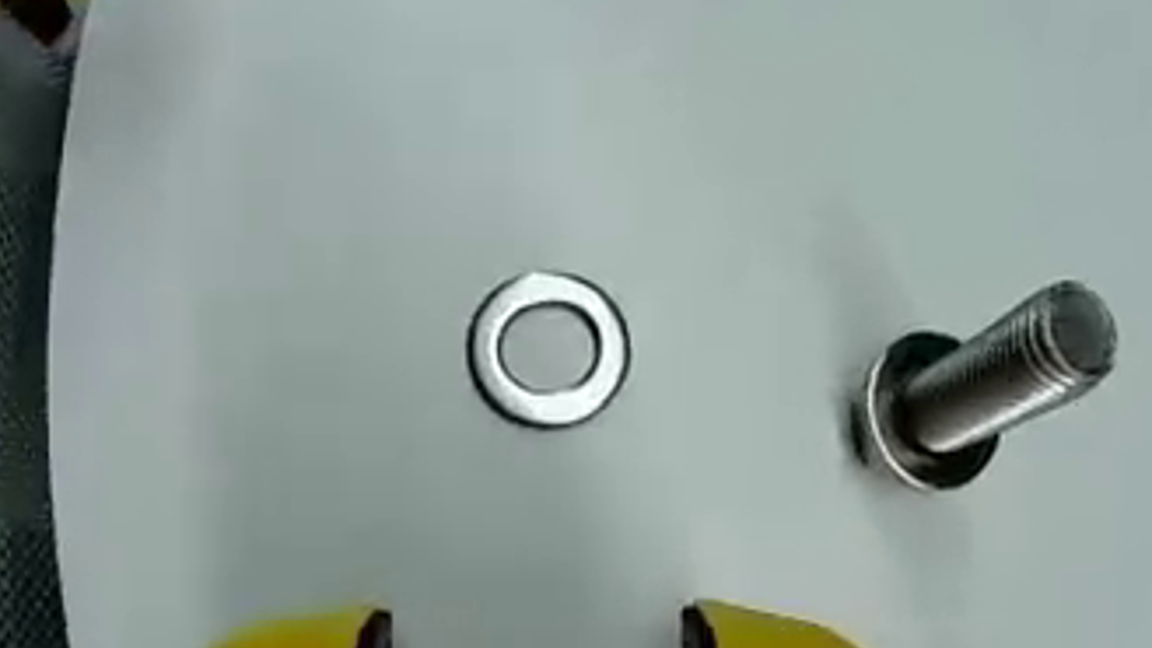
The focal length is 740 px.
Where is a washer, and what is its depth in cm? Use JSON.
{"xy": [547, 411], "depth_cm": 16.2}
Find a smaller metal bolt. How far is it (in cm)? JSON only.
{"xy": [936, 404], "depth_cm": 13.0}
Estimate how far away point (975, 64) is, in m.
0.20
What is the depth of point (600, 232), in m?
0.18
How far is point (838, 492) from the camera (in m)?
0.15
